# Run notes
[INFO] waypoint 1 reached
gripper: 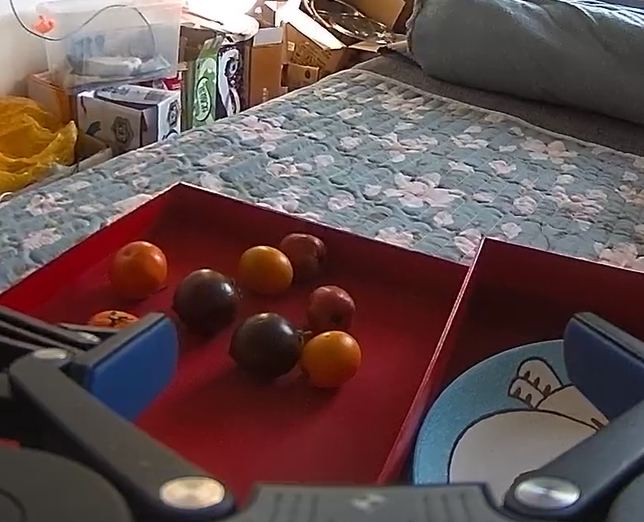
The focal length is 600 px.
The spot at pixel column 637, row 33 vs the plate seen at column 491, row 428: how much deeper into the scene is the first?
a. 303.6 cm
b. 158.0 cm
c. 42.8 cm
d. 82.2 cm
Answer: c
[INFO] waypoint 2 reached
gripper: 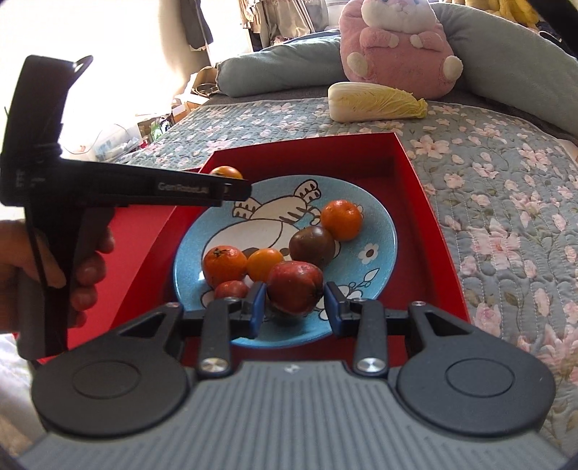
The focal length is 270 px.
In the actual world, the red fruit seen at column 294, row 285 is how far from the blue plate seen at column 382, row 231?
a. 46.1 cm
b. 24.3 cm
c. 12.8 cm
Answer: c
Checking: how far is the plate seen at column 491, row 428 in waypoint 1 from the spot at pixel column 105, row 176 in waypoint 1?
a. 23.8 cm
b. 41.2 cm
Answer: b
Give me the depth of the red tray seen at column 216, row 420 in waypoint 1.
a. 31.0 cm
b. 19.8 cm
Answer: a
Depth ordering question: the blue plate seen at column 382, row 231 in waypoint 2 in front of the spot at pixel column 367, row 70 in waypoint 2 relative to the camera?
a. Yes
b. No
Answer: a
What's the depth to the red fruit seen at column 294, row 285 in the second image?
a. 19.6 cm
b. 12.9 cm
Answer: b
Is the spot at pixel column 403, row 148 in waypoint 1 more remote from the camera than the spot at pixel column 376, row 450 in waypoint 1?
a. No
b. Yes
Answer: b
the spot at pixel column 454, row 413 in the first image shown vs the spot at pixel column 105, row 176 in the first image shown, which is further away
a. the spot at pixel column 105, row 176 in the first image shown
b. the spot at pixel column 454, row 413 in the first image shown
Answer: a
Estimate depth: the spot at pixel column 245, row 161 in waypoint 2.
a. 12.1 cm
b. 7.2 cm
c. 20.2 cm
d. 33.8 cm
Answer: d
